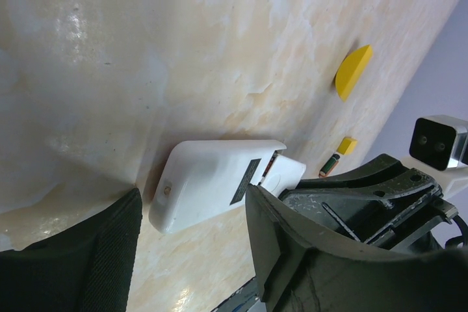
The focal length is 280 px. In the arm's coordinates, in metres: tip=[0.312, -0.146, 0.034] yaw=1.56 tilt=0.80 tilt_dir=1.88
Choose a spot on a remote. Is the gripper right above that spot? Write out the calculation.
Remote: pixel (206, 185)
Spot straight below the gripper: (192, 188)
Offset right in the picture ≈ 0.011 m
Offset up in the picture ≈ -0.005 m
Picture right, in the arm's axes = (cos(yaw), sin(yaw)) = (cos(1.56), sin(1.56)) = (0.011, 1.000)
Picture up, in the arm's axes = (-sin(yaw), cos(yaw)) = (-1.000, 0.011)
Move = offset right × picture right + offset up × picture up = 0.011 × (0.011, 1.000) + (-0.005) × (-1.000, 0.011) = (0.005, 0.011) m
Goal = tip + move = (0.312, -0.146) + (0.005, 0.011) = (0.317, -0.135) m
Distance to move = √(0.005² + 0.011²) = 0.012 m
Lined up (within 0.02 m)? 0.012 < 0.02, so yes
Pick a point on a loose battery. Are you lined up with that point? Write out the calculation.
Loose battery: pixel (328, 166)
Spot straight below the gripper: (192, 188)
Offset right in the picture ≈ 0.306 m
Offset up in the picture ≈ -0.166 m (measured in the arm's xy plane; from this camera angle, the point appears above the landing spot)
Picture right, in the arm's axes = (cos(yaw), sin(yaw)) = (cos(1.56), sin(1.56)) = (0.011, 1.000)
Picture up, in the arm's axes = (-sin(yaw), cos(yaw)) = (-1.000, 0.011)
Move = offset right × picture right + offset up × picture up = 0.306 × (0.011, 1.000) + (-0.166) × (-1.000, 0.011) = (0.169, 0.304) m
Goal = tip + move = (0.312, -0.146) + (0.169, 0.304) = (0.481, 0.158) m
Distance to move = √(0.169² + 0.304²) = 0.348 m
Lined up (within 0.02 m)? 0.348 ≥ 0.02, so no
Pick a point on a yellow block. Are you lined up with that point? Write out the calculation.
Yellow block: pixel (346, 145)
Spot straight below the gripper: (192, 188)
Offset right in the picture ≈ 0.344 m
Offset up in the picture ≈ -0.142 m (measured in the arm's xy plane; from this camera angle, the point appears above the landing spot)
Picture right, in the arm's axes = (cos(yaw), sin(yaw)) = (cos(1.56), sin(1.56)) = (0.011, 1.000)
Picture up, in the arm's axes = (-sin(yaw), cos(yaw)) = (-1.000, 0.011)
Move = offset right × picture right + offset up × picture up = 0.344 × (0.011, 1.000) + (-0.142) × (-1.000, 0.011) = (0.146, 0.342) m
Goal = tip + move = (0.312, -0.146) + (0.146, 0.342) = (0.458, 0.196) m
Distance to move = √(0.146² + 0.342²) = 0.372 m
Lined up (within 0.02 m)? 0.372 ≥ 0.02, so no
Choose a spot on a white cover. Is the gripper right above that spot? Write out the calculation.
White cover: pixel (286, 172)
Spot straight below the gripper: (192, 188)
Offset right in the picture ≈ 0.099 m
Offset up in the picture ≈ -0.043 m (measured in the arm's xy plane; from this camera angle, the point appears above the landing spot)
Picture right, in the arm's axes = (cos(yaw), sin(yaw)) = (cos(1.56), sin(1.56)) = (0.011, 1.000)
Picture up, in the arm's axes = (-sin(yaw), cos(yaw)) = (-1.000, 0.011)
Move = offset right × picture right + offset up × picture up = 0.099 × (0.011, 1.000) + (-0.043) × (-1.000, 0.011) = (0.044, 0.099) m
Goal = tip + move = (0.312, -0.146) + (0.044, 0.099) = (0.356, -0.047) m
Distance to move = √(0.044² + 0.099²) = 0.108 m
Lined up (within 0.02 m)? 0.108 ≥ 0.02, so no
